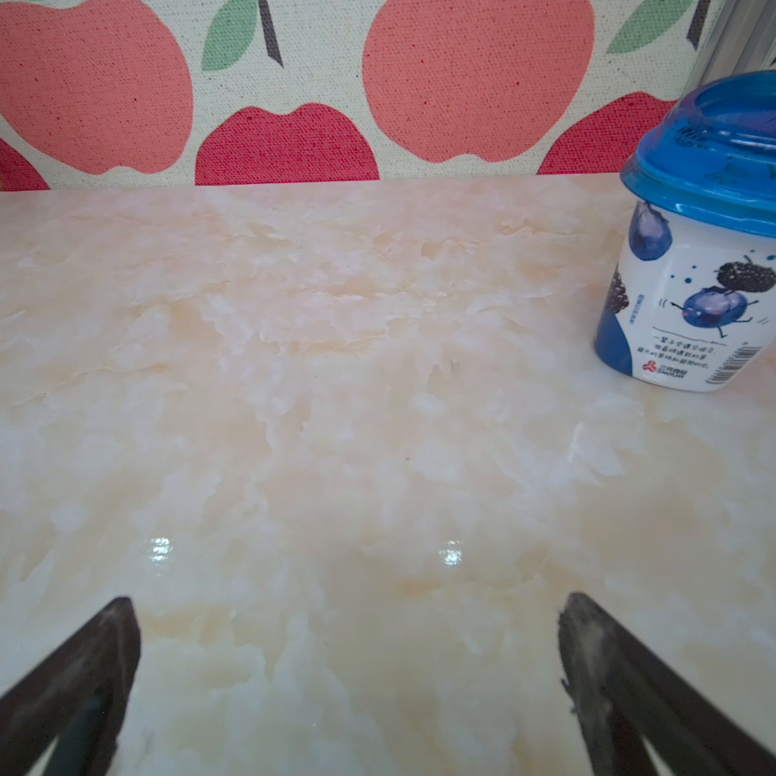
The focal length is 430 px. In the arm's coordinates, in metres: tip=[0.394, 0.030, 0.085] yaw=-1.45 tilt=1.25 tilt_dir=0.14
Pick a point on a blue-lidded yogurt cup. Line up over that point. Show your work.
Blue-lidded yogurt cup: at (729, 268)
Spot straight below the gripper: (353, 699)
Error right in the picture ~ 0.153 m
Error up in the picture ~ 0.120 m
Picture right, in the arm's axes = (cos(yaw), sin(yaw)) = (cos(-1.45), sin(-1.45)) = (0.121, -0.993)
Picture up, in the arm's axes = (-sin(yaw), cos(yaw)) = (0.993, 0.121)
Move = error right * picture right + error up * picture up = 0.153 * (0.121, -0.993) + 0.120 * (0.993, 0.121) = (0.138, -0.137) m
Target = tip + move = (0.394, 0.030) + (0.138, -0.137) = (0.532, -0.107) m
Length of the move = sqrt(0.138**2 + (-0.137)**2) = 0.194 m
Lined up before the move (within 0.02 m)? 0.194 >= 0.02, so no
